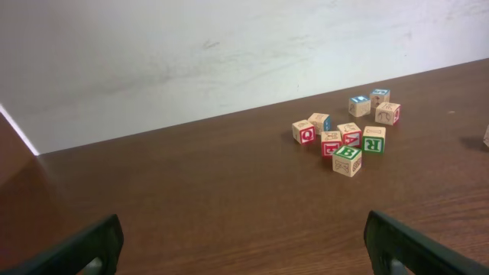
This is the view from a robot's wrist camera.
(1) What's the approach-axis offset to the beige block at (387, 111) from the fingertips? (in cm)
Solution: 33.9
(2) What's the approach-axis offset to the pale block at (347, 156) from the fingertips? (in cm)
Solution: 22.8
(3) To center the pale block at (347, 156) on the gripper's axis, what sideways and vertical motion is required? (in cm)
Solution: right by 14.2 / down by 10.2
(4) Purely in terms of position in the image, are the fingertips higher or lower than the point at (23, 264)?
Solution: higher
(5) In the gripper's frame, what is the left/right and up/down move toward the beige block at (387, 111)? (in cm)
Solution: right by 25.0 / down by 7.6
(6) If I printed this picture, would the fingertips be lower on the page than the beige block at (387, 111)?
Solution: yes
